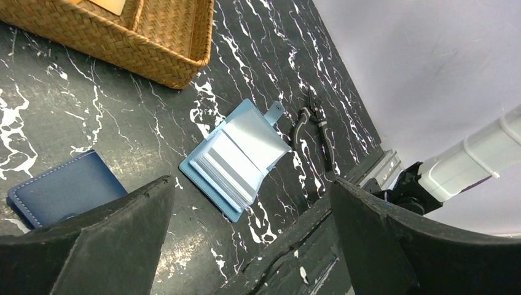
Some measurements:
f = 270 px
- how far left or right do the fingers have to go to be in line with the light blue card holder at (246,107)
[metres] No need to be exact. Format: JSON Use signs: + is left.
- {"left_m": 0.01}
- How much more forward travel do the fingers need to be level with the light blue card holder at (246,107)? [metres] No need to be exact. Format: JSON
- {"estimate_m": 0.22}
